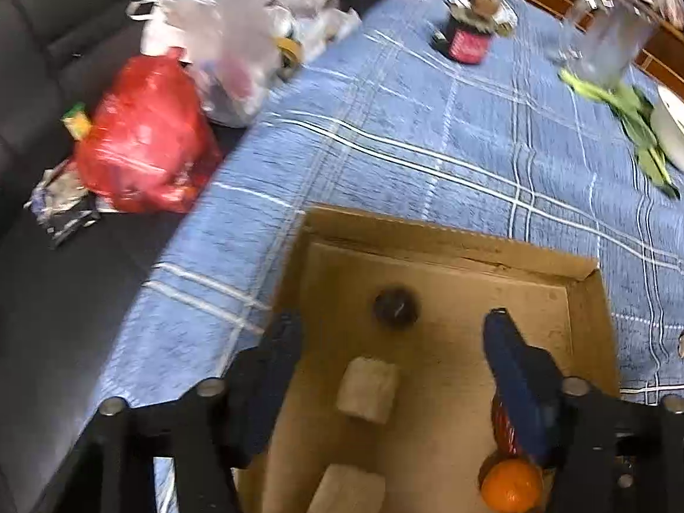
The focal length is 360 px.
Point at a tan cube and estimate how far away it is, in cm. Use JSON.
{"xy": [370, 382], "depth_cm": 16.4}
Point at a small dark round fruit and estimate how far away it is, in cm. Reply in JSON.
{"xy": [396, 310], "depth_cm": 20.9}
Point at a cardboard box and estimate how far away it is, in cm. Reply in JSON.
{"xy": [432, 449], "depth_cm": 17.2}
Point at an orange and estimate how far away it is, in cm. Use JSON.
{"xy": [511, 488], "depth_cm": 14.3}
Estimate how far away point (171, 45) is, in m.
0.521
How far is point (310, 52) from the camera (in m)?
0.760
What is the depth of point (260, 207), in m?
0.228
